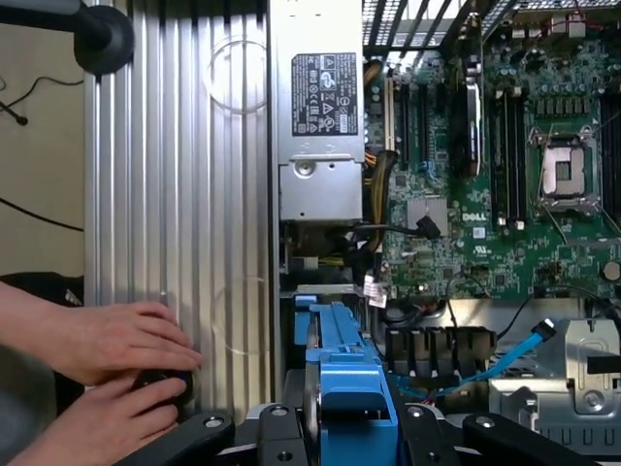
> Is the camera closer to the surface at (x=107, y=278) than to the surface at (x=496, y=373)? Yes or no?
no
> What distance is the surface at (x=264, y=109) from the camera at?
roughly 46.5 centimetres
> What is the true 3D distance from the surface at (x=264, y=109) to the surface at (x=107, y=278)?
roughly 28.4 centimetres
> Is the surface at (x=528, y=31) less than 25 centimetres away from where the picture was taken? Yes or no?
no
